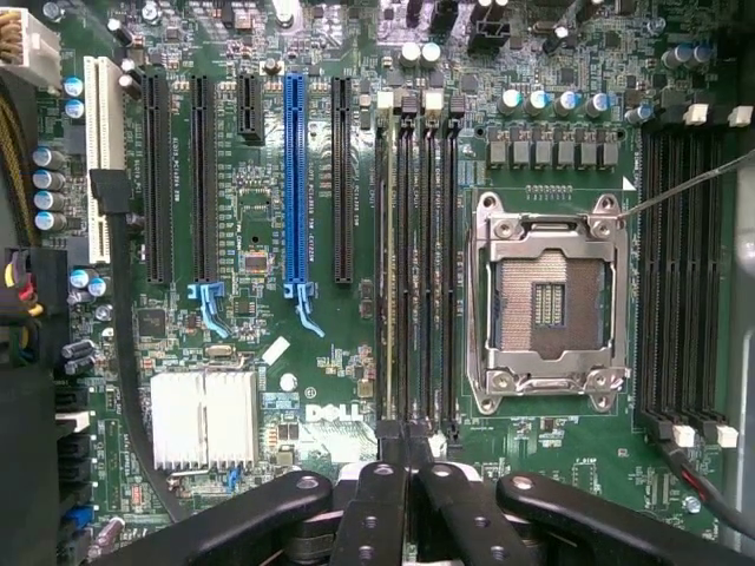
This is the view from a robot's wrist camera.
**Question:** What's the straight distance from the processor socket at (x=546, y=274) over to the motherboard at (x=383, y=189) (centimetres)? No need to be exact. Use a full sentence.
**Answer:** The segment joining the processor socket at (x=546, y=274) and the motherboard at (x=383, y=189) has a length of 8 cm.

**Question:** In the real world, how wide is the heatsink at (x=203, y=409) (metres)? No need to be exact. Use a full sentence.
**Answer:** The real-world width of the heatsink at (x=203, y=409) is close to 0.04 m.

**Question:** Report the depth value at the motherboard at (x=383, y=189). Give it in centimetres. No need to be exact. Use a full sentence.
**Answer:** From the lens, the motherboard at (x=383, y=189) is about 21 cm away.

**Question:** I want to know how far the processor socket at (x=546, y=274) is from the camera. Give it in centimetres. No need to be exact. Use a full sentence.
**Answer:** From where the picture was taken, the processor socket at (x=546, y=274) is about 21 cm away.

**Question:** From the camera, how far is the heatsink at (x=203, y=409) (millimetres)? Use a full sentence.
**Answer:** The estimated depth of the heatsink at (x=203, y=409) from the camera is 202 mm.

